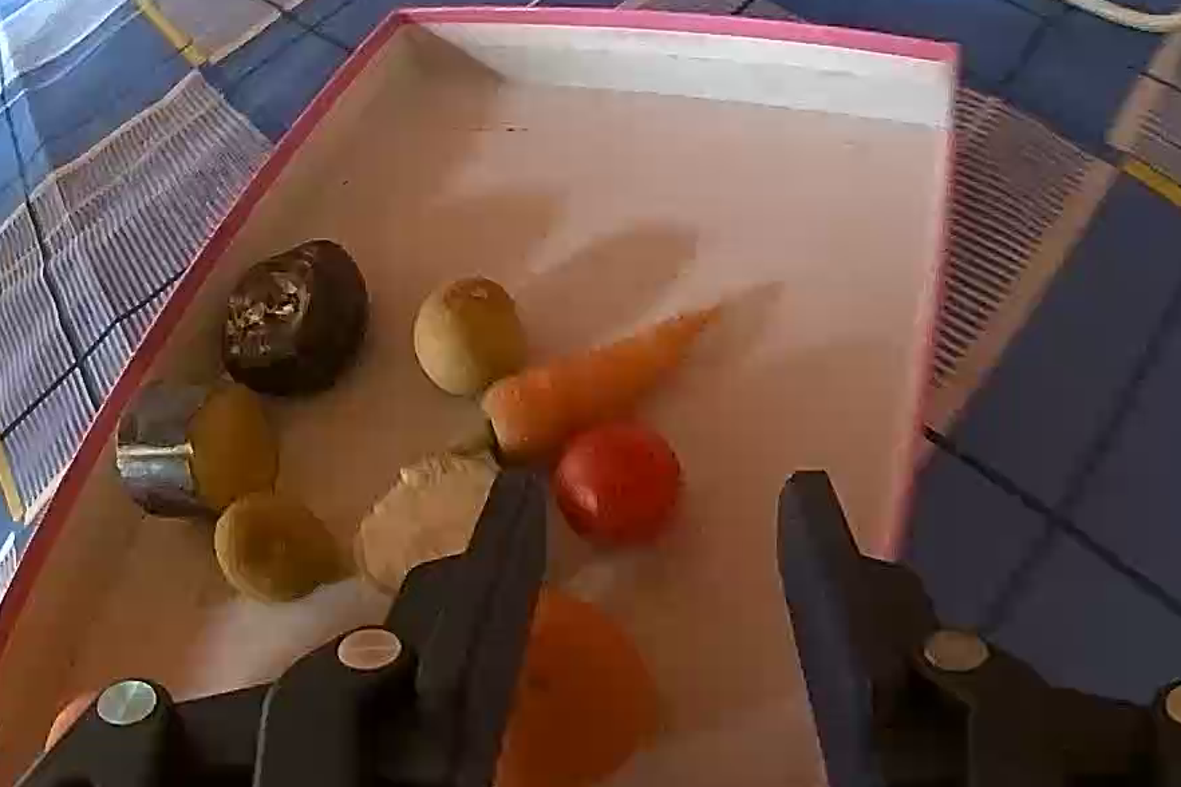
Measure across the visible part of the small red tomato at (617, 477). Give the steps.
Actual size ≈ 2.4 cm
Edges: (617, 423), (617, 545)
Size in pixels = 545 − 423 = 122 px
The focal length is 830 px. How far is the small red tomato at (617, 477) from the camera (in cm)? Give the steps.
Distance from the camera = focal length × actual size / size in pixels = 830 × 2.4 / 122 = 16.3 cm
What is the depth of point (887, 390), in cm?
17.7
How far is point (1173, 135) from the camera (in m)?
0.215
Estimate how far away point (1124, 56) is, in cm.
23.7
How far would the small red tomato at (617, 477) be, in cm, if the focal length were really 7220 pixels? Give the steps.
Distance from the camera = focal length × actual size / size in pixels = 7220 × 2.4 / 122 = 142.0 cm
